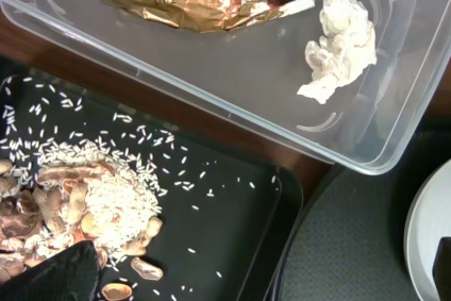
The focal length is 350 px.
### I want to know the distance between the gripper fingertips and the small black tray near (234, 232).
22.5 centimetres

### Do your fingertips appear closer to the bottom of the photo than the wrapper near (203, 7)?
yep

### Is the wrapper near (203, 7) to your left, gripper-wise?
yep

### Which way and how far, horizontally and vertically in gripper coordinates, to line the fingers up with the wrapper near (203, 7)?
left: 5.3 centimetres, then up: 4.3 centimetres

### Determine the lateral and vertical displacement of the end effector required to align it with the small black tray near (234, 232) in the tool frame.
left: 3.1 centimetres, then down: 14.3 centimetres

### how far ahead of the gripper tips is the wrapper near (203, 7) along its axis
22.5 centimetres

